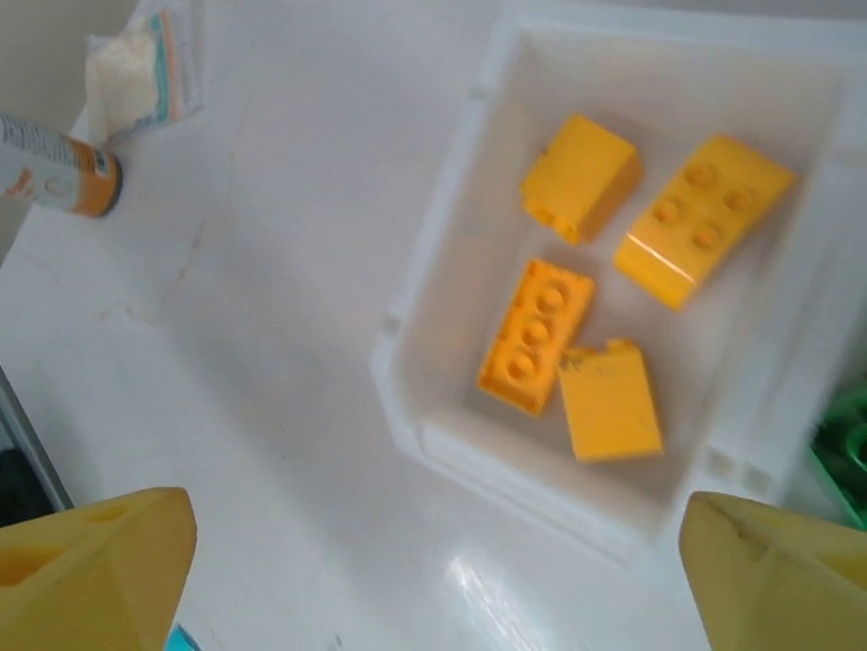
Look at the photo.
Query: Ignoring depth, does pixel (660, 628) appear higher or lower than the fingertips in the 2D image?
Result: Lower
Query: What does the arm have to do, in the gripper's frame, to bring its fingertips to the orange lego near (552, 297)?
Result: 5.1 centimeters right, 2.3 centimeters down, 14.9 centimeters forward
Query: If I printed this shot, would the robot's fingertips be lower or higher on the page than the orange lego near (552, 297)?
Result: Lower
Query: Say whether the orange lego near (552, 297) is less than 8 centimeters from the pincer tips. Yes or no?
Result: No
